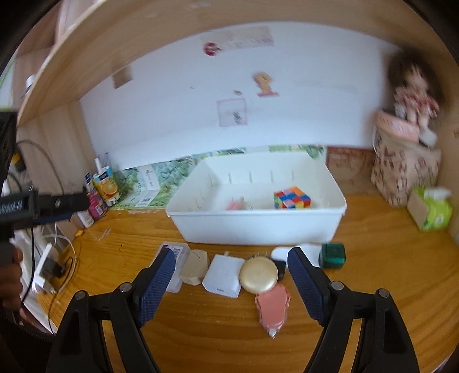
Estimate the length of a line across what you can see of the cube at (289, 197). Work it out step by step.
Actual size ≈ 7.0 cm
Opposite edges: (273, 197), (309, 197)
Size in pixels = 309 - 273 = 36 px
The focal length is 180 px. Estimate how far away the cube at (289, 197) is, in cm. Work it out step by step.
Depth = focal length · actual size / size in pixels = 180 · 7.0 / 36 = 35.0 cm
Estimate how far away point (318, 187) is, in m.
0.39
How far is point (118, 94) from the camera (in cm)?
38.4
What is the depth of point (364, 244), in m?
0.26
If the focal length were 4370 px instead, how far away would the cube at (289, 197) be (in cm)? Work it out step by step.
Depth = focal length · actual size / size in pixels = 4370 · 7.0 / 36 = 849.7 cm
